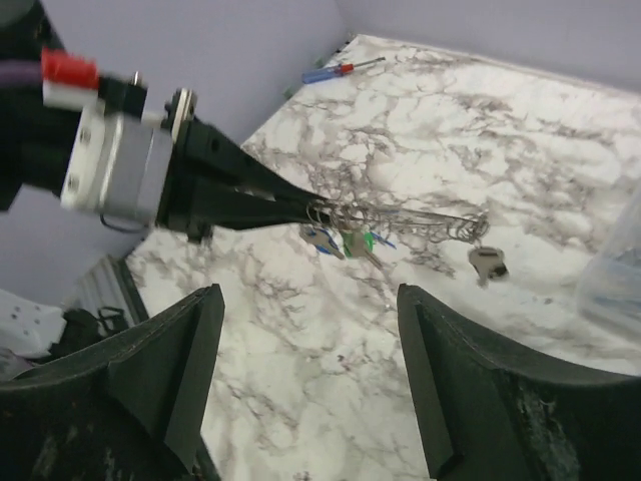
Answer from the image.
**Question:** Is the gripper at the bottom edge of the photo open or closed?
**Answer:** It is open.

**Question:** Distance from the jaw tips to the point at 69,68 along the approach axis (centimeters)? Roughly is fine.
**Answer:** 7 centimetres

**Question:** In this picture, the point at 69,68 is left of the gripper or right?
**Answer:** Left

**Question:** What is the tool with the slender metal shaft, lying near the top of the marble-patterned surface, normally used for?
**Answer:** Turning screws.

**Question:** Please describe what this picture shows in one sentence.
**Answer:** A black robotic arm or similar device extends over a white marble-patterned surface with several small objects on it, while two dark gripper fingers appear in the foreground.

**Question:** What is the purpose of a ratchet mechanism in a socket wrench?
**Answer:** It allows the handle to swing back freely so that a fastener can be turned in one direction without removing the wrench.

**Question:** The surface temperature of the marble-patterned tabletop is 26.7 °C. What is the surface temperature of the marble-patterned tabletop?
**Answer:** The surface temperature of the marble-patterned tabletop is 26.7 °C.

